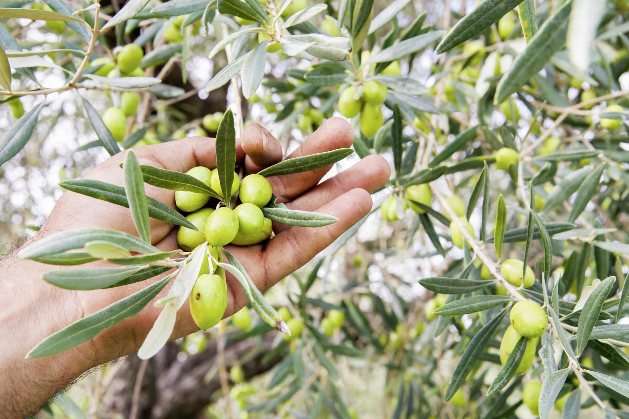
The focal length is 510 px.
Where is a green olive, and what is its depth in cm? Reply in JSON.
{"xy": [208, 300], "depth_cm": 20.8}
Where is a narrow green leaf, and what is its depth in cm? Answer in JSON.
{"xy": [97, 321], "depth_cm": 20.5}
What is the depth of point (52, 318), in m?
0.27
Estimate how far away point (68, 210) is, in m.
0.29
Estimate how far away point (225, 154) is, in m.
0.24
